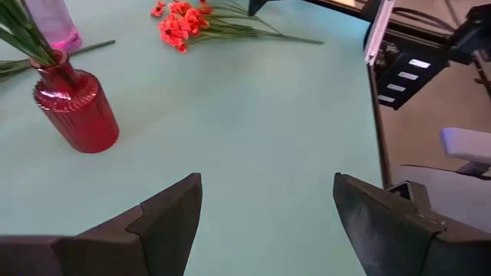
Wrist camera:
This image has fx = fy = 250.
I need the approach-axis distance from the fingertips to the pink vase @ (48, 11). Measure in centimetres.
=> Still 27.0cm.
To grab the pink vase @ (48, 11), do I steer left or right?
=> left
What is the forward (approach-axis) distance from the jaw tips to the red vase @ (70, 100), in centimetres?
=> Roughly 14.0cm.
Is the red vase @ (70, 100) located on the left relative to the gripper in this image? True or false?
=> True
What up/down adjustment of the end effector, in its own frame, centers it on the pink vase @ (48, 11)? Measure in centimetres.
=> It's 10.6cm up in the gripper's frame.
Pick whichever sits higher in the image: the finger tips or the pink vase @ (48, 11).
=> In the image, the pink vase @ (48, 11) appears higher than the finger tips.
